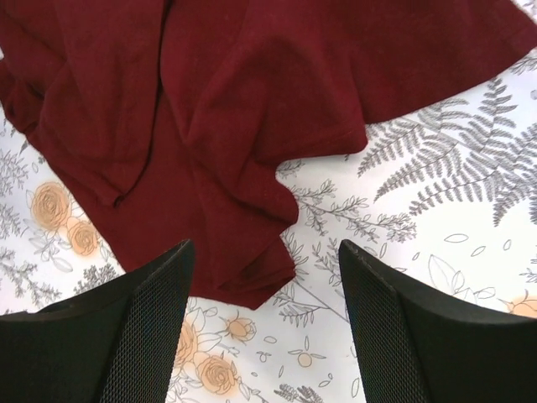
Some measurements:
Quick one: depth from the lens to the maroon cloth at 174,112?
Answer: About 6.7 inches
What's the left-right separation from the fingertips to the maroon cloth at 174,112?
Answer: 1.9 inches to the left
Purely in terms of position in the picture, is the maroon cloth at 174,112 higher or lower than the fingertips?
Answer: Higher
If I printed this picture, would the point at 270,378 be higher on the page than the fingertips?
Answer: No
